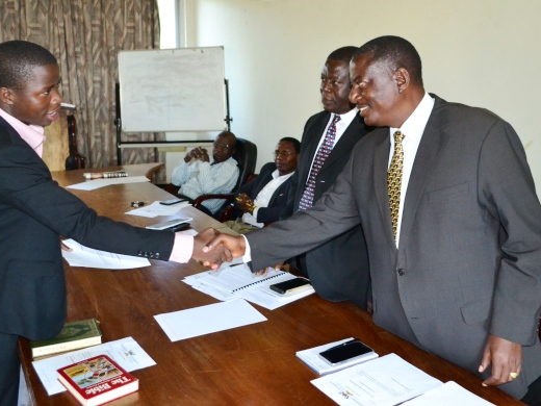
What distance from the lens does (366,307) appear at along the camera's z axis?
2476 millimetres

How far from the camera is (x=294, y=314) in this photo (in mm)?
1841

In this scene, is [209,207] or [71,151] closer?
[209,207]

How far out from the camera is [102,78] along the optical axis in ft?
22.5

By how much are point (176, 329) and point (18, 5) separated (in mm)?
5897

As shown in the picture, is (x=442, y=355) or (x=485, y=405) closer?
(x=485, y=405)

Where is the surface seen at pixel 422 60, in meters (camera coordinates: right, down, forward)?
(0.91, -0.85, 3.51)

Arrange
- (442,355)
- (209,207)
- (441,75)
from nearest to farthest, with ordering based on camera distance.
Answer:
(442,355) → (441,75) → (209,207)

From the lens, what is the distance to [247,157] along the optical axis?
5.18m

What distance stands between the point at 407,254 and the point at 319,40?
10.6 feet

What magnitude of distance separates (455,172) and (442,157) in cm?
6

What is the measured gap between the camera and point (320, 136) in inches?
106

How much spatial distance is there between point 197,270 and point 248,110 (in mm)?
4018

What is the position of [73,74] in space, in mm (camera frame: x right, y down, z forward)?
(-2295, -1496, 6680)

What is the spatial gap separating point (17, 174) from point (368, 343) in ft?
3.58

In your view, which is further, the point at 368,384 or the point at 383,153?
the point at 383,153

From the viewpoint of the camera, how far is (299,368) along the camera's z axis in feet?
4.91

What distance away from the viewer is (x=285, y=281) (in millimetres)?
2063

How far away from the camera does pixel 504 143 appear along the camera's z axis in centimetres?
156

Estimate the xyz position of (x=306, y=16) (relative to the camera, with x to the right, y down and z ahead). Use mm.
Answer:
(291, -1518, 4743)

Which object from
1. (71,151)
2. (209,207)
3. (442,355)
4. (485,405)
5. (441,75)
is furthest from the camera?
(71,151)

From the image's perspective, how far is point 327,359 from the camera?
1.51 m

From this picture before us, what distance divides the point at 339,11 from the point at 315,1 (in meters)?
0.39
